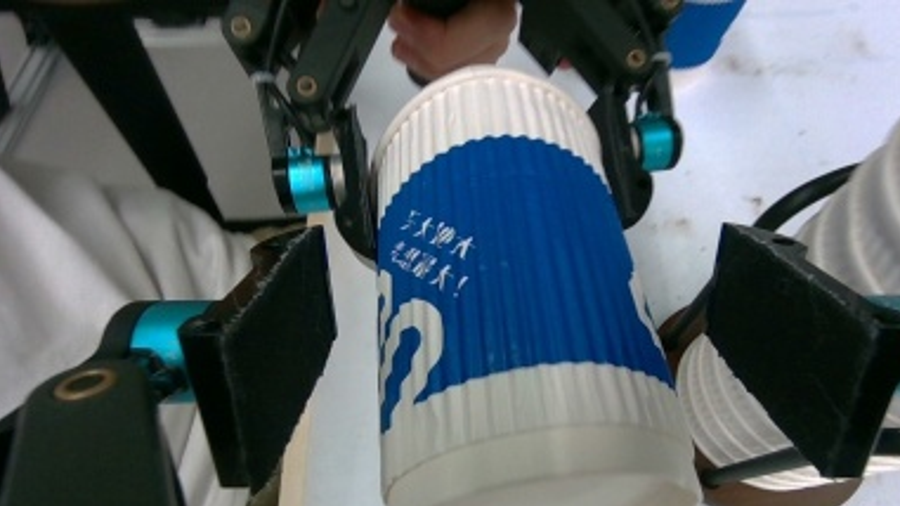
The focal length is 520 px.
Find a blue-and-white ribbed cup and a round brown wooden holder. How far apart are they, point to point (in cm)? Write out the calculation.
Blue-and-white ribbed cup: at (539, 474), depth ~ 7.3 cm
Round brown wooden holder: at (757, 504), depth ~ 22.1 cm
Offset across the image ~ 13.2 cm
Depth offset = 22.1 - 7.3 = 14.8 cm
Total distance = sqrt(offset across the image**2 + depth offset**2) = sqrt(13.2**2 + 14.8**2) = 19.8 cm
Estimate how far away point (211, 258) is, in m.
0.362
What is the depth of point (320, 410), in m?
0.255
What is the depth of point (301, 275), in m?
0.093
